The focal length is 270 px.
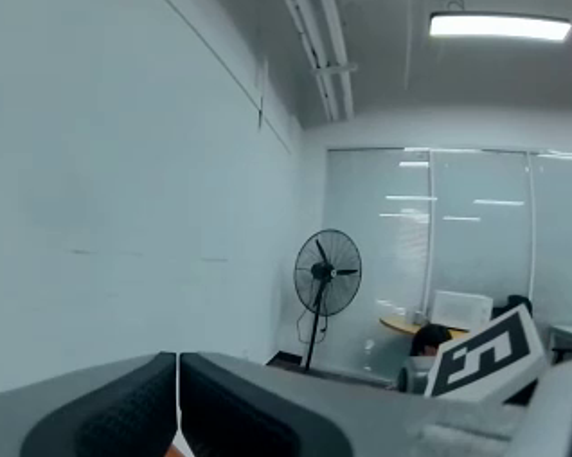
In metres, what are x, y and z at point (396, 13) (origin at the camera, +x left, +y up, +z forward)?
(-1.329, 2.159, 2.533)

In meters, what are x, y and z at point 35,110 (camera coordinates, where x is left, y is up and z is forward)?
(0.575, 0.300, 0.429)

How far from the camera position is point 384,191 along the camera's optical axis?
3.010m

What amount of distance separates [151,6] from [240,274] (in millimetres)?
1513

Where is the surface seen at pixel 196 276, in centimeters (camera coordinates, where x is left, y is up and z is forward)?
(40.4, -22.9, 121.9)

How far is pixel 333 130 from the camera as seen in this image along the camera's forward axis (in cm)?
317.0

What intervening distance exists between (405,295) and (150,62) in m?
2.935

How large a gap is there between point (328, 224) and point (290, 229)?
46.9 cm

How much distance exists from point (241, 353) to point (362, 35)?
349.1 cm

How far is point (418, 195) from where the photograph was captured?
2.932 meters

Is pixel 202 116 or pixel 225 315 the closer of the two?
pixel 202 116

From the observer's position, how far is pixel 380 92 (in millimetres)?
3101

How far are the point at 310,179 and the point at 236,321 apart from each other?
1920 mm

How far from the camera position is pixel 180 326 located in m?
1.116

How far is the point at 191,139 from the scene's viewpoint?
111.2 cm

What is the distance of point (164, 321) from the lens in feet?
3.268

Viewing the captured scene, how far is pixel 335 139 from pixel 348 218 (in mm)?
897

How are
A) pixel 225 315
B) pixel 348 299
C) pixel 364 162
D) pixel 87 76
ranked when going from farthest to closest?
pixel 364 162 → pixel 348 299 → pixel 225 315 → pixel 87 76

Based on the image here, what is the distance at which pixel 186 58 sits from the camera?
1031 mm

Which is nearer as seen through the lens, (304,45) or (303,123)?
(304,45)

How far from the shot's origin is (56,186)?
1.685ft

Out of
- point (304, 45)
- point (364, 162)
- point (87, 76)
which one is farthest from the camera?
point (364, 162)

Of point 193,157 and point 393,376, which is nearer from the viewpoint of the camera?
point 193,157
